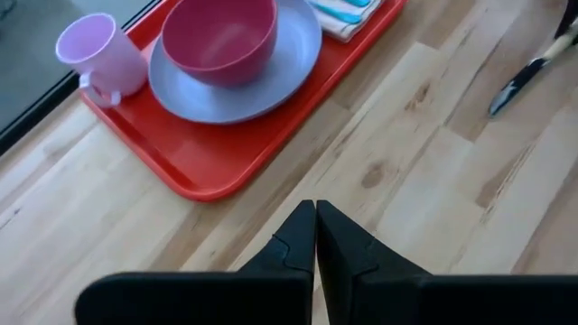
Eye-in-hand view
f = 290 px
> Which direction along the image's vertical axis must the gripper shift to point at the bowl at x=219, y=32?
The gripper should go up.
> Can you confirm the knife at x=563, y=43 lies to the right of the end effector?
Yes.
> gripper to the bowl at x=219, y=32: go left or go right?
Going by the photo, left.
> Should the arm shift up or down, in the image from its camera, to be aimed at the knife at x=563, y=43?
Should be up.
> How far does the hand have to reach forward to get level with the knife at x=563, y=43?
Close to 282 mm.
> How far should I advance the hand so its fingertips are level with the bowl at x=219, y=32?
Still 361 mm.
